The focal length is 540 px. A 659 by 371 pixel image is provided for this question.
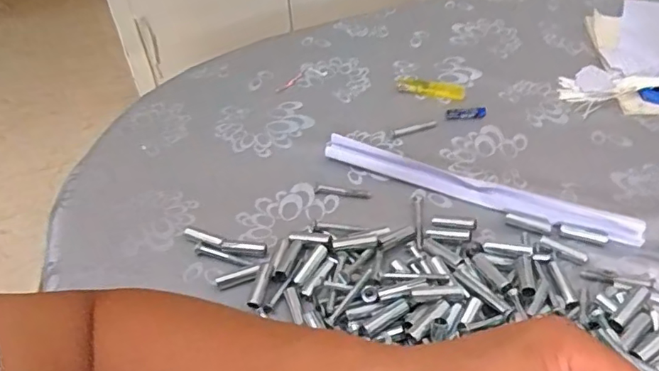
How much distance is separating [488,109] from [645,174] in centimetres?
16.8

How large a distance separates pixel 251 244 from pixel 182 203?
0.09 m

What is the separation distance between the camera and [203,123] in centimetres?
59.9

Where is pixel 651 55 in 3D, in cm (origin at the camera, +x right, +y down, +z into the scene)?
(37.5, -15.1, 62.8)

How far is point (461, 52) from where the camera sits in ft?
2.20

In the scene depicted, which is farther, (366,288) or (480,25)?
(480,25)

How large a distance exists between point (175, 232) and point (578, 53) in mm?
519

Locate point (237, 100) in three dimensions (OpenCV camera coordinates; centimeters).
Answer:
(-10.5, -9.7, 61.8)

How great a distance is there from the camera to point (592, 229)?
1.563 ft

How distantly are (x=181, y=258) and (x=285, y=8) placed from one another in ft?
3.04

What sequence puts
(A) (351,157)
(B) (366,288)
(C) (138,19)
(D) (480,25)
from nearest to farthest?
1. (B) (366,288)
2. (A) (351,157)
3. (D) (480,25)
4. (C) (138,19)

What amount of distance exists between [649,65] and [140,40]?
1011mm

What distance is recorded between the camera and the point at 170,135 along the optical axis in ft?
1.93

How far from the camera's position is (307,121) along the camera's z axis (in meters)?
0.59

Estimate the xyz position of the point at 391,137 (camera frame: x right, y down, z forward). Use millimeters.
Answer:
(66, -51, 573)

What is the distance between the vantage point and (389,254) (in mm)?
463

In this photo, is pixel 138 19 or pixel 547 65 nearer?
pixel 547 65

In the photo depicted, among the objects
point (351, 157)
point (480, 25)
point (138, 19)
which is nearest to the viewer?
point (351, 157)

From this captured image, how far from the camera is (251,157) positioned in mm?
565

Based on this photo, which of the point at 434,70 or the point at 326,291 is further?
the point at 434,70

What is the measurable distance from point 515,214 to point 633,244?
99 mm

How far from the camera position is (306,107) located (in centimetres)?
61.0

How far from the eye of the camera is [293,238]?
0.48 meters
